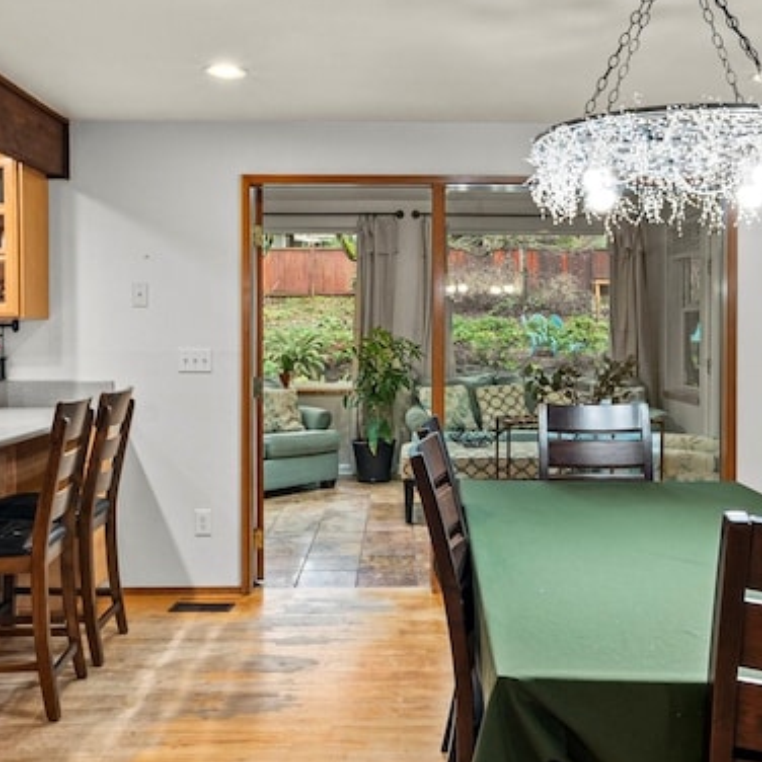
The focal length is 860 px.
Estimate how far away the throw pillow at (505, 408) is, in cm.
518.4
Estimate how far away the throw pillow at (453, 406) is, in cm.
494.5
